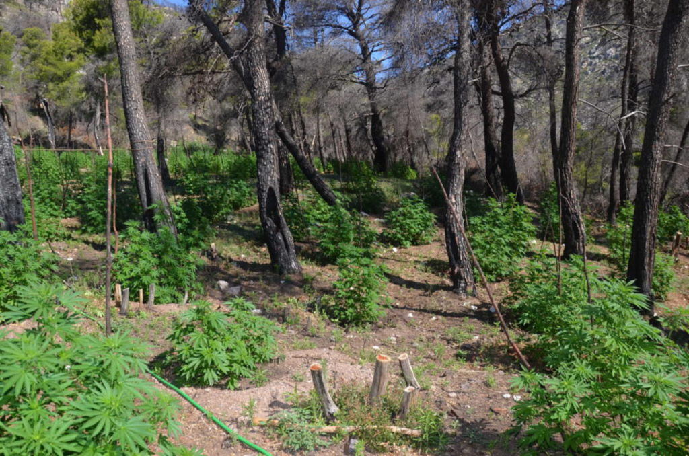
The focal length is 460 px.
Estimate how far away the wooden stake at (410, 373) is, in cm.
429.7
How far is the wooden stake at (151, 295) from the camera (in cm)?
612.1
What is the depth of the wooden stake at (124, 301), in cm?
587.9
